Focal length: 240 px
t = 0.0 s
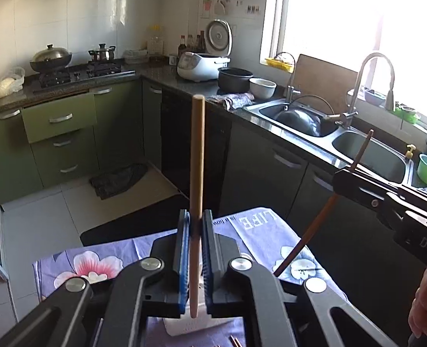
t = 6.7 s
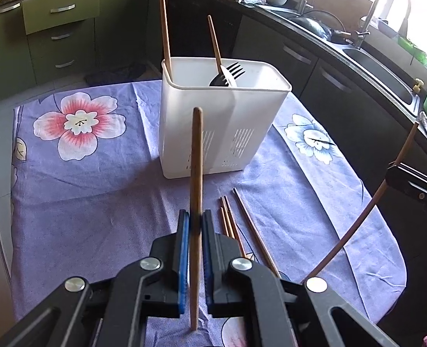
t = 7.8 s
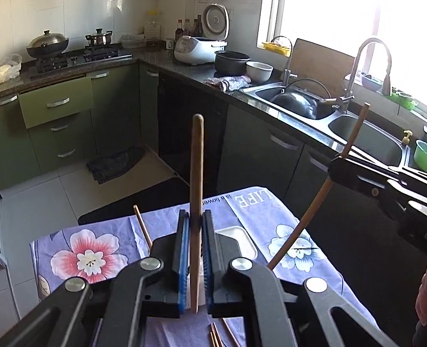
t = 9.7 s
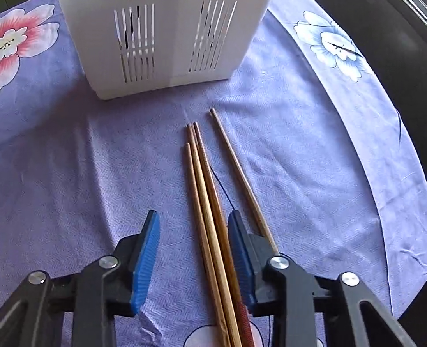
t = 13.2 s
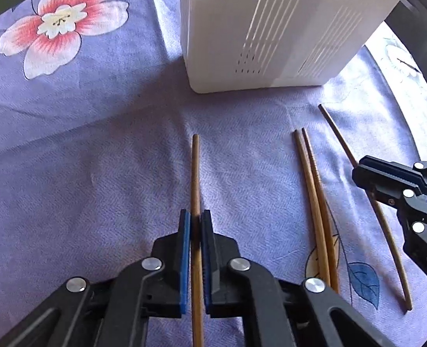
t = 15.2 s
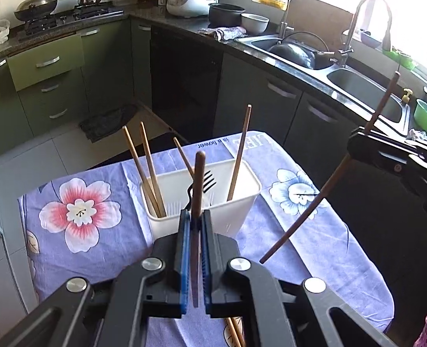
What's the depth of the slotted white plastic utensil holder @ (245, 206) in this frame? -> 30.4 cm
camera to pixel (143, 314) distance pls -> 6.8 cm
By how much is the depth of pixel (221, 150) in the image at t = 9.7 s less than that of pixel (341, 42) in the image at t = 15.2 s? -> 76.2 cm
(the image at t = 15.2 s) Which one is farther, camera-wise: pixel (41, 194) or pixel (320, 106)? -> pixel (320, 106)
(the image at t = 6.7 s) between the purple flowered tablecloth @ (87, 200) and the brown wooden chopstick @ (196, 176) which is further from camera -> the purple flowered tablecloth
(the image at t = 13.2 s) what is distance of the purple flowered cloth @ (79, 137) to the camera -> 15.3 cm
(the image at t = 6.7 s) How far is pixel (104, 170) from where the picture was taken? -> 31.4 cm
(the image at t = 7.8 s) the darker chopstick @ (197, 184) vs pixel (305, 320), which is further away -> the darker chopstick @ (197, 184)
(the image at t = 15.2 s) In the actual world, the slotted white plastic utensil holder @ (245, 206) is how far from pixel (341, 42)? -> 114.0 cm
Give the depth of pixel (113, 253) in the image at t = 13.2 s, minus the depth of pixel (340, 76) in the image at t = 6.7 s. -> -54.2 cm
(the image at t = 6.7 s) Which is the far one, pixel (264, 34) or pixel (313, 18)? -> pixel (313, 18)
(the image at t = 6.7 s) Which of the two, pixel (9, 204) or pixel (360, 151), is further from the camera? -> pixel (9, 204)
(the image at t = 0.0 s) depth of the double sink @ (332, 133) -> 96.8 cm
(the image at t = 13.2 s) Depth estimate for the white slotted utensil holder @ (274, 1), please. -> 9.5 cm
